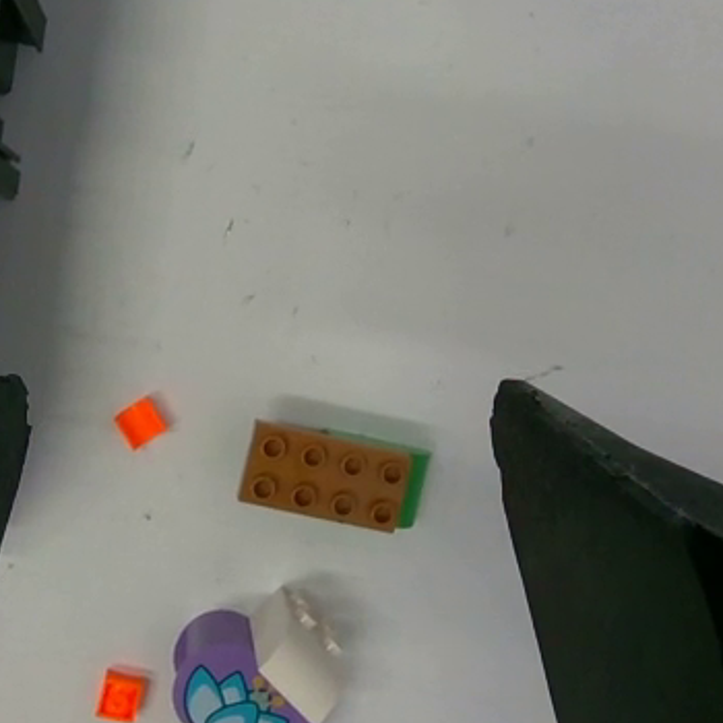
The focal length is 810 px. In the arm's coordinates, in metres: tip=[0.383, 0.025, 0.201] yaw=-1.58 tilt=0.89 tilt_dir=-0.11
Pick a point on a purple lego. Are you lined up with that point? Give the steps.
Purple lego: pixel (224, 701)
Spot straight below the gripper: (222, 342)
Error right in the image: about 0.000 m
Error up in the image: about -0.136 m
Image right, in the arm's axes = (cos(yaw), sin(yaw)) = (cos(-1.58), sin(-1.58)) = (-0.009, -1.000)
Image up, in the arm's axes = (-sin(yaw), cos(yaw)) = (1.000, -0.009)
Move = error right * image right + error up * image up = 0.000 * (-0.009, -1.000) + (-0.136) * (1.000, -0.009) = (-0.136, 0.001) m
Goal = tip + move = (0.383, 0.025) + (-0.136, 0.001) = (0.247, 0.026) m
Length of the move = sqrt((-0.136)^2 + 0.001^2) = 0.136 m
Lined up (within 0.02 m)? 0.136 >= 0.02, so no
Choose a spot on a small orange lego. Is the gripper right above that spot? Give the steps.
Small orange lego: pixel (124, 690)
Spot straight below the gripper: (222, 342)
Error right in the image: about -0.040 m
Error up in the image: about -0.143 m
Image right, in the arm's axes = (cos(yaw), sin(yaw)) = (cos(-1.58), sin(-1.58)) = (-0.009, -1.000)
Image up, in the arm's axes = (-sin(yaw), cos(yaw)) = (1.000, -0.009)
Move = error right * image right + error up * image up = -0.040 * (-0.009, -1.000) + (-0.143) * (1.000, -0.009) = (-0.143, 0.041) m
Goal = tip + move = (0.383, 0.025) + (-0.143, 0.041) = (0.240, 0.066) m
Length of the move = sqrt((-0.143)^2 + 0.041^2) = 0.149 m
Lined up (within 0.02 m)? 0.149 >= 0.02, so no
